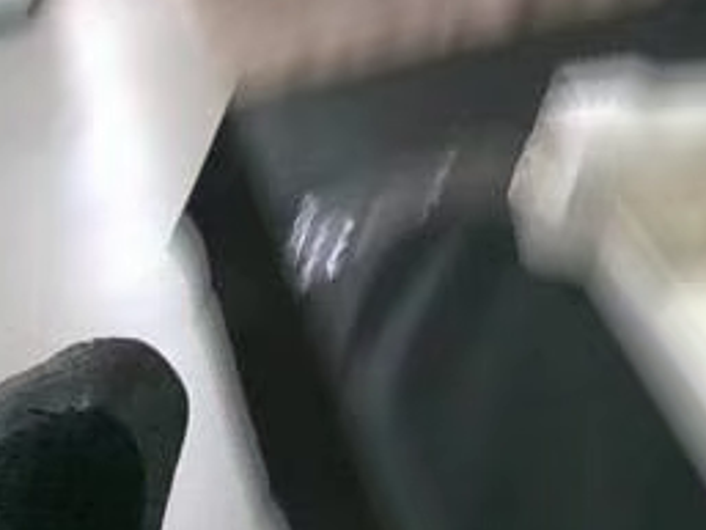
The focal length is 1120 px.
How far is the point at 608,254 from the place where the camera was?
1.526ft

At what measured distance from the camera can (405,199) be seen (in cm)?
55.3

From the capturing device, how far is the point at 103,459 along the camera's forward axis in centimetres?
8.4

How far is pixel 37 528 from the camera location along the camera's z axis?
0.075 m

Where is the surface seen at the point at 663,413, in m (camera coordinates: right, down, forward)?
(0.108, 0.052, 0.381)

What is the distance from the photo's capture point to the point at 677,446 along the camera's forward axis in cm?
36.7

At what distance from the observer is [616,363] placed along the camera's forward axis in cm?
40.9

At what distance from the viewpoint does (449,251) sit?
50.1 centimetres

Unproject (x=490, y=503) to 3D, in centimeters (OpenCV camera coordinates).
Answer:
(4.6, 7.9, 36.7)

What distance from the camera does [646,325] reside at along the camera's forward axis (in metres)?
0.422

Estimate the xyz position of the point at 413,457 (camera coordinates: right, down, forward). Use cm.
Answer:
(2.3, 6.9, 40.1)

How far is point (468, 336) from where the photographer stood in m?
0.446
